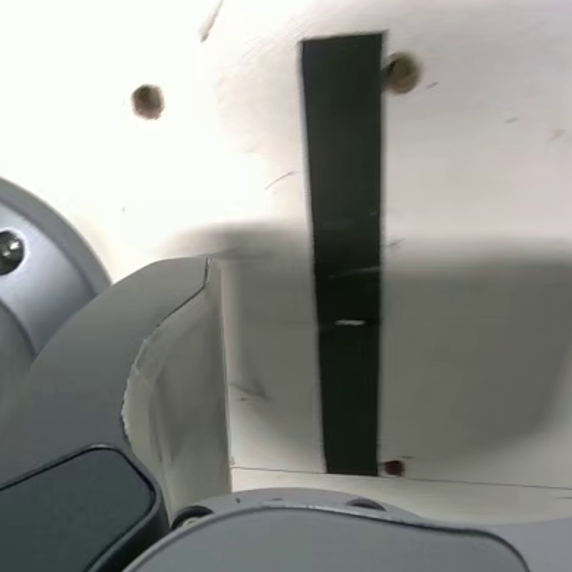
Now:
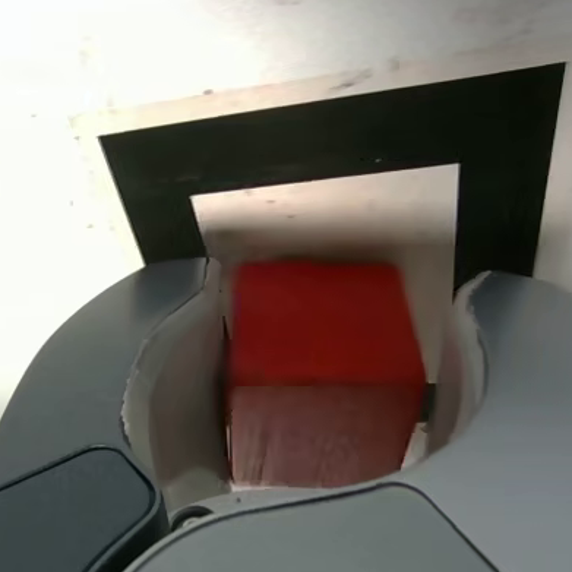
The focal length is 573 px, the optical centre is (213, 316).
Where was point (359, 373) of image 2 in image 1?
out of view
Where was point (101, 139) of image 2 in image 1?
out of view
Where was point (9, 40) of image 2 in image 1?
out of view
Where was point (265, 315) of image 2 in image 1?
out of view
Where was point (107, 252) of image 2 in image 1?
out of view
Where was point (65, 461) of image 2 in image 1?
on the gripper
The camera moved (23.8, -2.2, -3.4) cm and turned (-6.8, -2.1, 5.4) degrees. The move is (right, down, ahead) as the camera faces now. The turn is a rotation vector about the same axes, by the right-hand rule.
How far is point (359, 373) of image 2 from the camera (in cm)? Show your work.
Match in image 1: out of view, so can't triangulate
Depth by eye ≈ 11.7 cm
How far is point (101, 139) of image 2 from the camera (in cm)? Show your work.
Match in image 1: out of view, so can't triangulate
Depth by eye ≈ 13.4 cm
